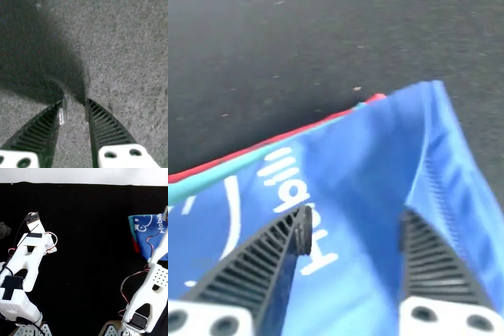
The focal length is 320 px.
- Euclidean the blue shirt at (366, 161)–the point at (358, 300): 3.0 inches
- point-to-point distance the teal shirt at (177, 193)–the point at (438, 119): 6.4 inches
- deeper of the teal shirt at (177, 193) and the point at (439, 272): The teal shirt at (177, 193)
